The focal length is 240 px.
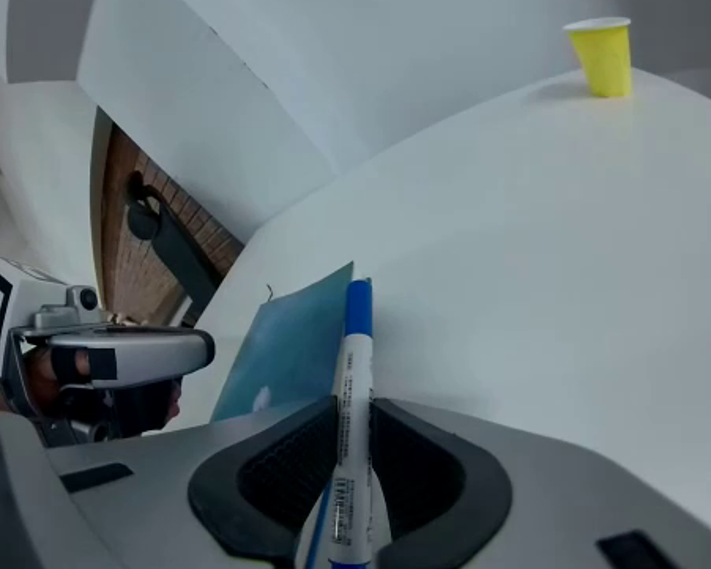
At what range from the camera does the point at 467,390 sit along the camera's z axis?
0.324 ft

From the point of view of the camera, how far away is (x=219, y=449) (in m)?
0.056

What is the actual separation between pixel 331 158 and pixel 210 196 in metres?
0.370

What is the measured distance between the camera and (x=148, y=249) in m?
1.237

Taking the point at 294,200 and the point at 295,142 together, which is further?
the point at 294,200

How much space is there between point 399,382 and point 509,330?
63mm

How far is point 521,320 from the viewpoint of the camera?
0.102 metres

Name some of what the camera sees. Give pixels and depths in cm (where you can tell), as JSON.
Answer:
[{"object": "yellow paper cup", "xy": [601, 54]}, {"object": "blue cap", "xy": [358, 309], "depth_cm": 13.5}, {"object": "notebook", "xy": [282, 339]}]

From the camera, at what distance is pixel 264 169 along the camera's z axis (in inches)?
18.25

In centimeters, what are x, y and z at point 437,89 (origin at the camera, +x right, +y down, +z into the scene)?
(13.0, -30.8, 30.0)

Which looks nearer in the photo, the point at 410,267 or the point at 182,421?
the point at 410,267

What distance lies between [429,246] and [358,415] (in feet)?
0.415

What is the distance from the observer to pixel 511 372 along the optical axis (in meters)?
0.091

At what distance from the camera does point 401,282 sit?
0.168 metres

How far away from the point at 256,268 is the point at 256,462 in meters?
0.377

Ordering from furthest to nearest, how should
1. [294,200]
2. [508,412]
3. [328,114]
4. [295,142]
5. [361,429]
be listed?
[294,200] → [295,142] → [328,114] → [361,429] → [508,412]

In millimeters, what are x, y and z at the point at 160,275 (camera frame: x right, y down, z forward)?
(-1452, -67, 1466)

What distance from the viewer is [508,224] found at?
0.139 meters
